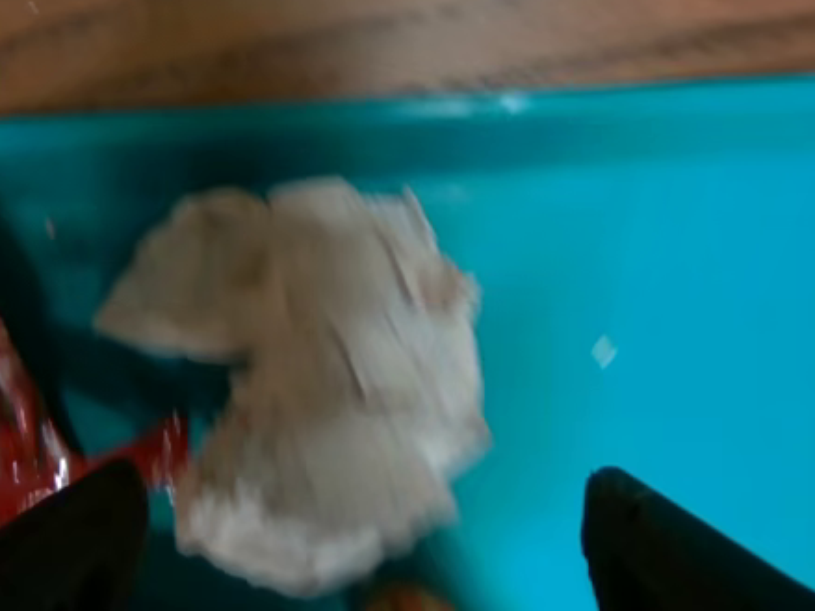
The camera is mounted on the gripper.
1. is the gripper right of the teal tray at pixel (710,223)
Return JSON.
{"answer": false}
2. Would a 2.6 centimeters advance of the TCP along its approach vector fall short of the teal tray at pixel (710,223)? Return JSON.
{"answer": true}
